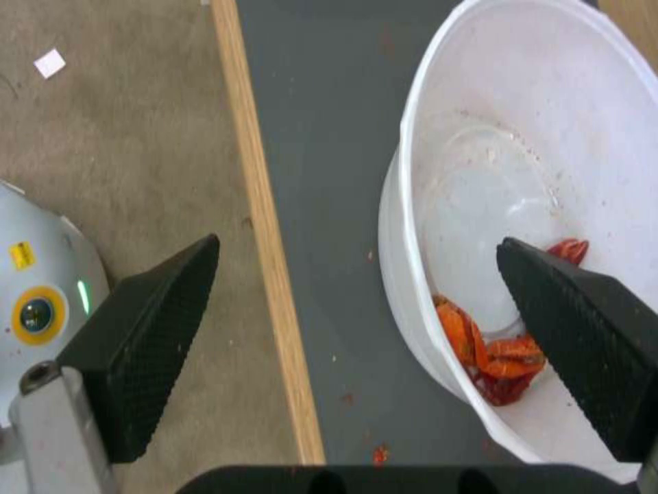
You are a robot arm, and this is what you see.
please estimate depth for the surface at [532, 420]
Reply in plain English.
The camera is 24 cm from the surface at [532, 420].
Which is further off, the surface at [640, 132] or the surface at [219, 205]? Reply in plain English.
It would be the surface at [219, 205].
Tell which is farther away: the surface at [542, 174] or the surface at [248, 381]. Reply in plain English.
I think the surface at [248, 381].
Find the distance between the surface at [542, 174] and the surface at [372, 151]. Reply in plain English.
Somewhere around 16 cm.
